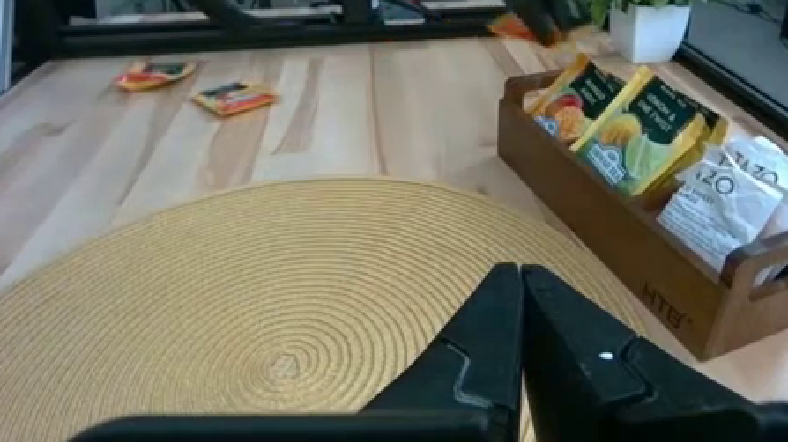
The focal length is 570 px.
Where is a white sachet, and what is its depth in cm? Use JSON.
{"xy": [718, 210], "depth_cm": 29.7}
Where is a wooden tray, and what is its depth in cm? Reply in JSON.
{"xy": [721, 312], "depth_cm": 27.6}
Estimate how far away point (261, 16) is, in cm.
73.4
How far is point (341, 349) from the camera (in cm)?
29.2
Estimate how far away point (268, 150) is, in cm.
47.8
